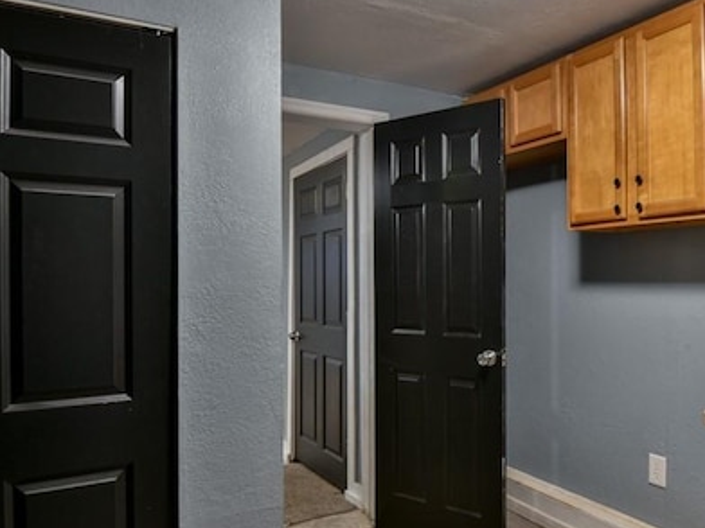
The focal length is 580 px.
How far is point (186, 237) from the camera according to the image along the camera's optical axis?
5.80 feet

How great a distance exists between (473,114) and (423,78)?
58 centimetres

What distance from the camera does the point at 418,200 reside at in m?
2.66

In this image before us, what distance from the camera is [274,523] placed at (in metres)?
1.83

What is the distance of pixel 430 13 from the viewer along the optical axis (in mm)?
2192

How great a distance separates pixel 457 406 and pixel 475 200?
0.92 m

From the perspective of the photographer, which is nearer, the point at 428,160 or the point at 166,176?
the point at 166,176

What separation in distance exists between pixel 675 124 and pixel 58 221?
1954mm

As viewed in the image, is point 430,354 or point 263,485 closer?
point 263,485

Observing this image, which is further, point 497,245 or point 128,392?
point 497,245

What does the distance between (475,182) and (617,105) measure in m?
0.64

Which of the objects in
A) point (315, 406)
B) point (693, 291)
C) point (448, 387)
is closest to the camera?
point (693, 291)

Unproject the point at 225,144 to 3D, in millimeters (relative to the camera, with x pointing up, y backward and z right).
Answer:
(358, -1814, -370)

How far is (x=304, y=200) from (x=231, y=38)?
83.7 inches

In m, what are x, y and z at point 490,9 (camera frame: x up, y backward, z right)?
(0.95, -2.13, 0.52)

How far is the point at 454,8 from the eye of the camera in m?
2.13

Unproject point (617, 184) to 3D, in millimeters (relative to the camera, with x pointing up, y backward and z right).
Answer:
(315, -2145, 1040)

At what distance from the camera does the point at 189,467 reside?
1.75 meters

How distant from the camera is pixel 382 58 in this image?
8.75 ft

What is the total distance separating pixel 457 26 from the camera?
2.29 meters

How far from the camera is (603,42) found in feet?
7.20

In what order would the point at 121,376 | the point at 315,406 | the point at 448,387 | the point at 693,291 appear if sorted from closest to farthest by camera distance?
1. the point at 121,376
2. the point at 693,291
3. the point at 448,387
4. the point at 315,406

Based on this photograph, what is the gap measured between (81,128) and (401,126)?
146 cm
